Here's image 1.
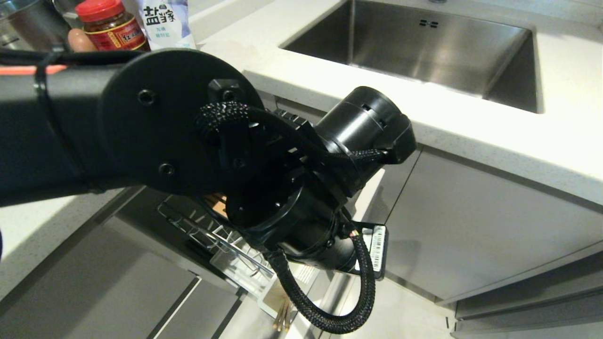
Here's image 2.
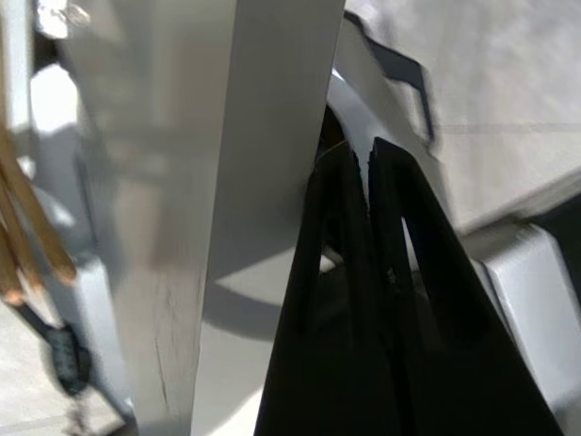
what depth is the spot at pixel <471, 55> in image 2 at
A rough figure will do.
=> Around 1078 mm.
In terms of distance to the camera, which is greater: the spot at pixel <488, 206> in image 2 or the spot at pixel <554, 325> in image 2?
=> Looks like the spot at pixel <488, 206> in image 2.
